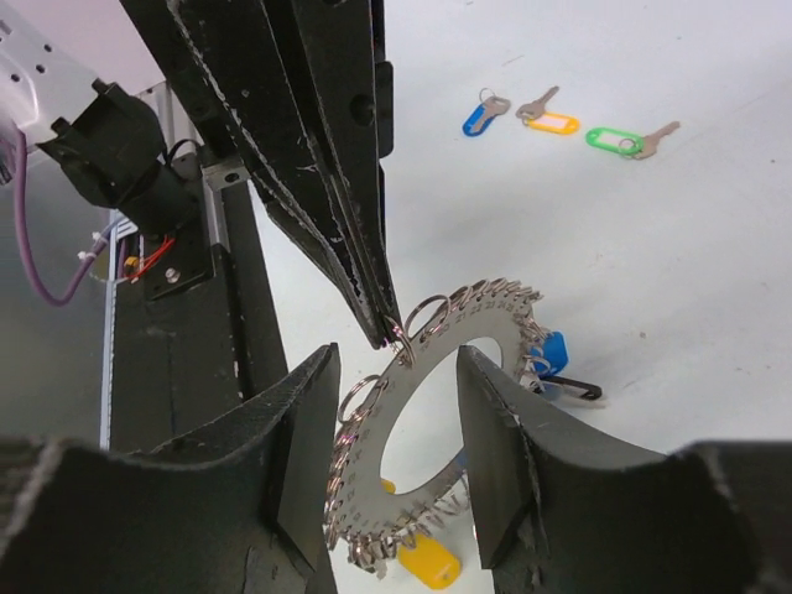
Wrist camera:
If the image gets a direction arrow showing which way the gripper must move to reach the blue-tagged key located at x=493, y=105, does it point right or left?
=> right
Which word, right or left, makes 'the yellow tag located at x=551, y=123 is not to the ___ of the gripper' false from the camera's view?
=> right
If this photo were flipped left to right, which half would the yellow tag located at x=551, y=123 appear in, right or left?
=> left
